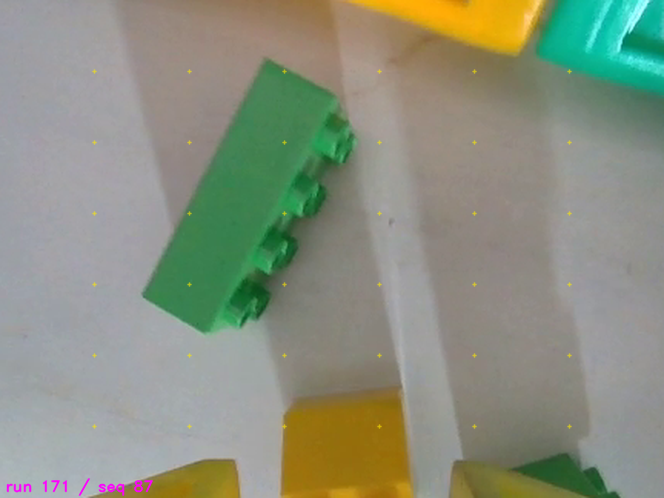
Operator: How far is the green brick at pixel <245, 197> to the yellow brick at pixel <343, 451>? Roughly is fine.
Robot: approximately 67 mm
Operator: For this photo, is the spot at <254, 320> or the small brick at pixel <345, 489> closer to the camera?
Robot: the small brick at pixel <345, 489>
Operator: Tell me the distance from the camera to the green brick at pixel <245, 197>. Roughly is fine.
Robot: approximately 142 mm
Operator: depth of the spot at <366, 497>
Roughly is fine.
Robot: approximately 138 mm
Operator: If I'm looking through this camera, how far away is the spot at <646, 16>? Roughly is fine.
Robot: approximately 121 mm
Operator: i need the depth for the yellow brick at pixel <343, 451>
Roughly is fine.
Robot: approximately 149 mm
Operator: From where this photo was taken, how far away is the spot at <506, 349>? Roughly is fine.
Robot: approximately 164 mm
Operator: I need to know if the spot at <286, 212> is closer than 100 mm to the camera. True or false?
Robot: false
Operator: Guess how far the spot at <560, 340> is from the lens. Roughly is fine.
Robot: approximately 163 mm
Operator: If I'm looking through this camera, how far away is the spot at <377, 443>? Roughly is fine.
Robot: approximately 149 mm
